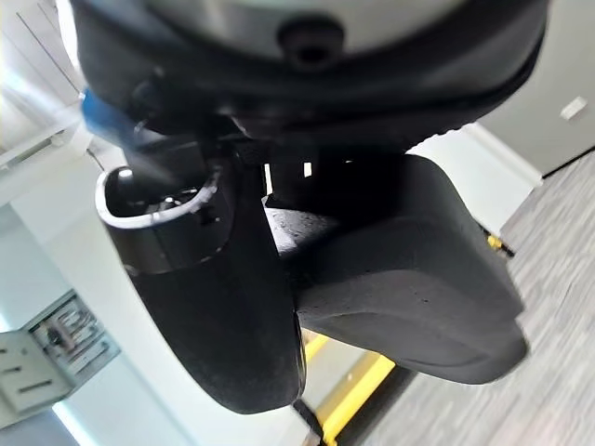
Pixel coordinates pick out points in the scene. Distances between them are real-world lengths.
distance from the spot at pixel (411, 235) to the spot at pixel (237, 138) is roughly 5.7 cm
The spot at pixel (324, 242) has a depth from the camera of 8.5 cm.
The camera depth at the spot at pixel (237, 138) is 6.2 cm.
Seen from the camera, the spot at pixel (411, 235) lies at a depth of 8.4 cm.
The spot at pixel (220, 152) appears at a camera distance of 6.2 cm.
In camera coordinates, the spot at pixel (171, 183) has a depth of 6.4 cm.
